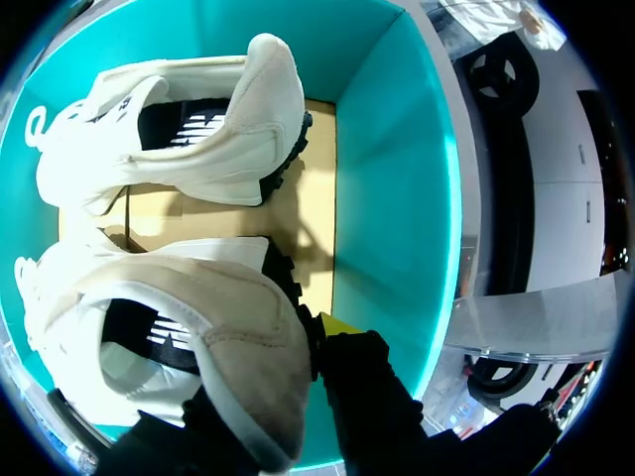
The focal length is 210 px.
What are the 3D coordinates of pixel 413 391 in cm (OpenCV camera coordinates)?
(5.6, 8.3, 8.1)

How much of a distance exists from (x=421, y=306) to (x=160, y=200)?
0.219m

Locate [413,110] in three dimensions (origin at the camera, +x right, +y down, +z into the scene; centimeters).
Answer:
(5.5, -6.8, 8.8)

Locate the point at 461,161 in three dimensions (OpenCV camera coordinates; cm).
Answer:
(24.4, -12.3, 25.8)

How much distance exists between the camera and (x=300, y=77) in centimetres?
14.9

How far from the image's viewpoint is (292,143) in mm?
110

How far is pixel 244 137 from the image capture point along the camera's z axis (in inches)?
3.27

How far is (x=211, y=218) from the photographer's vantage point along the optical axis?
17.4 centimetres

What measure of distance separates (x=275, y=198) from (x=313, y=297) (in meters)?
0.101

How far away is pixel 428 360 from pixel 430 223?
0.067m

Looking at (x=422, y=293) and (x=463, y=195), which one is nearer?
(x=422, y=293)

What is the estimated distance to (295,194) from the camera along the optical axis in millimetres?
192

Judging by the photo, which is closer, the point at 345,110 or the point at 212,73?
the point at 212,73

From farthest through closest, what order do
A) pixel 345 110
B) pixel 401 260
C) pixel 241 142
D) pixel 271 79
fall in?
1. pixel 345 110
2. pixel 401 260
3. pixel 241 142
4. pixel 271 79

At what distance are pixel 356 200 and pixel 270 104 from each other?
104 mm

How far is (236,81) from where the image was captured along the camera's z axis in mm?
106

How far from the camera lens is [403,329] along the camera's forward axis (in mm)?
99

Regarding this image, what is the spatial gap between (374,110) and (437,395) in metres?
0.523

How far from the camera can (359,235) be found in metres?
0.154

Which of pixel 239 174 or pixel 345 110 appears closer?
pixel 239 174

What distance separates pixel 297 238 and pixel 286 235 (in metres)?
0.011

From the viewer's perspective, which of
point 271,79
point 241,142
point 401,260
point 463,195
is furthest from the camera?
point 463,195

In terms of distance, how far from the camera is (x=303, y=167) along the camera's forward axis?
191 mm
